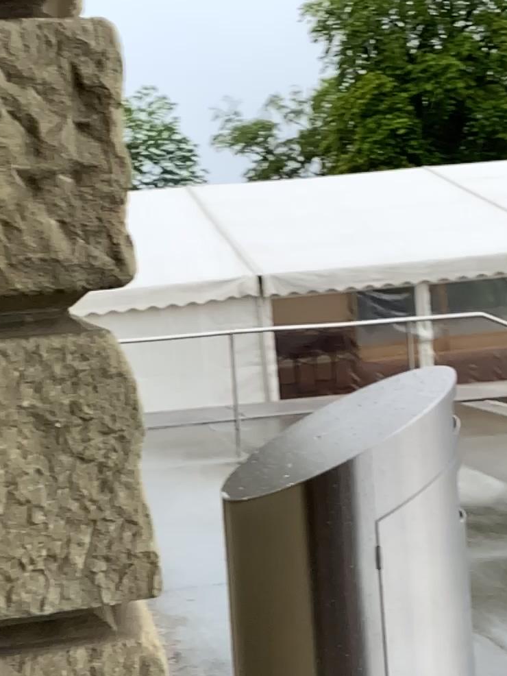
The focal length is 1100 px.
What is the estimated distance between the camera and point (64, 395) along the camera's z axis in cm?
176

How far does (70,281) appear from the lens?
176 centimetres

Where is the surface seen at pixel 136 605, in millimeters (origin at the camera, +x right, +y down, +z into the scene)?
(-193, 443, 1818)

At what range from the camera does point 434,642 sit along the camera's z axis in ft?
7.10

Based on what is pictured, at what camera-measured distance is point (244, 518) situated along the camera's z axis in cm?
220

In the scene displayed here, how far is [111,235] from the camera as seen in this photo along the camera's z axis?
1.76 meters

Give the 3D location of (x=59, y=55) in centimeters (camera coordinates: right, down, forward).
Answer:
(-30, -44, 171)

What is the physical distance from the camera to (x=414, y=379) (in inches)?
88.5

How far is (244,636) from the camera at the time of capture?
2.22m

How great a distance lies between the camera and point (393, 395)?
226 centimetres

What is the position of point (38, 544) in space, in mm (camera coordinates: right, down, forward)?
(-344, 330, 1755)

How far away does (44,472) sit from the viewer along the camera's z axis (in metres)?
1.76
